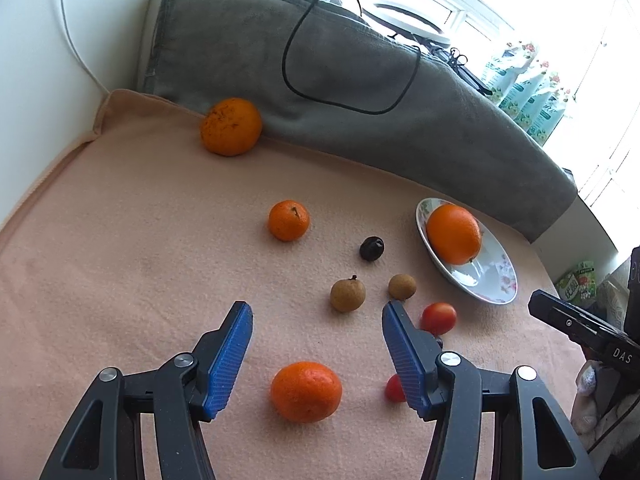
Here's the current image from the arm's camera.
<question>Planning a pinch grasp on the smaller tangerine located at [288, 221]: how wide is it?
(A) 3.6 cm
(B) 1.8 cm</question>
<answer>A</answer>
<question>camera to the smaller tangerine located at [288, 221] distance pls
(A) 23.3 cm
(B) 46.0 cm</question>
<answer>A</answer>
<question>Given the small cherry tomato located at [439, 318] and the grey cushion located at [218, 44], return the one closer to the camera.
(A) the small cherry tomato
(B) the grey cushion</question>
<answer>A</answer>
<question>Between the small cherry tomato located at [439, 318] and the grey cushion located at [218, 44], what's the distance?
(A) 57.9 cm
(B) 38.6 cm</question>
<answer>B</answer>
